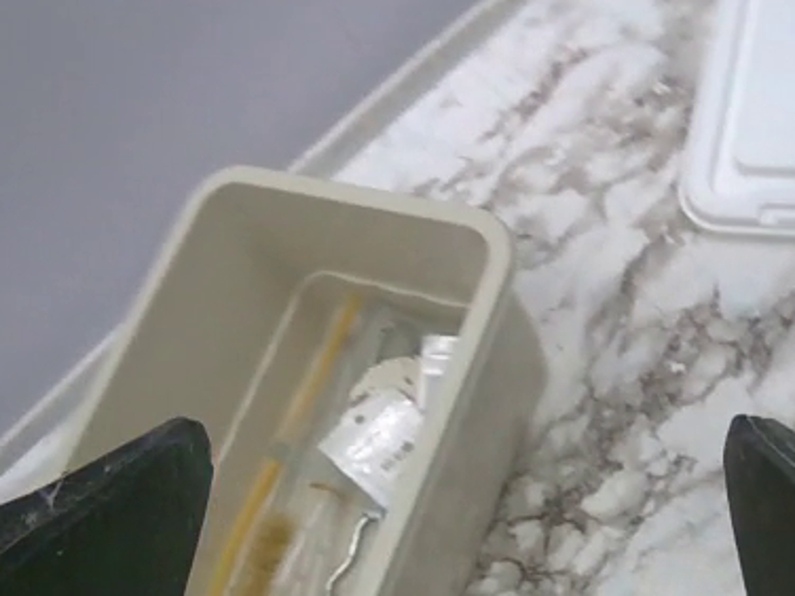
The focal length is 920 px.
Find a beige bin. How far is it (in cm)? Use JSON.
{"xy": [280, 235], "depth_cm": 56.1}
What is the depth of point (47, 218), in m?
0.625
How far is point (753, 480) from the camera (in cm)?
13.4
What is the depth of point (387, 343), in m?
0.609
